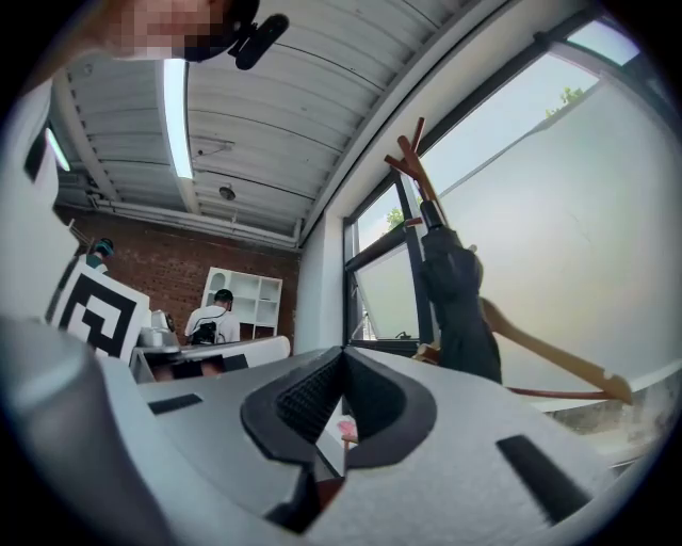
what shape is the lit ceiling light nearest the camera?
long, narrow strip
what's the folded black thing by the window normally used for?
keeping rain off
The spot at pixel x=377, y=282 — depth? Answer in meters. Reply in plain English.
The depth at the spot at pixel x=377, y=282 is 1.50 m.
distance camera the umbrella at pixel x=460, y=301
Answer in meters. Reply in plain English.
From the viewpoint of this photo, the umbrella at pixel x=460, y=301 is 0.16 m away.
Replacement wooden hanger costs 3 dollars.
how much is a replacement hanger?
A replacement hanger costs 3 dollars.
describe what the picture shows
A fisheye view past gripper jaws of a room with large windows, a brick wall, a white shelf unit, a coat rack with an umbrella and hanger, and people in the background.
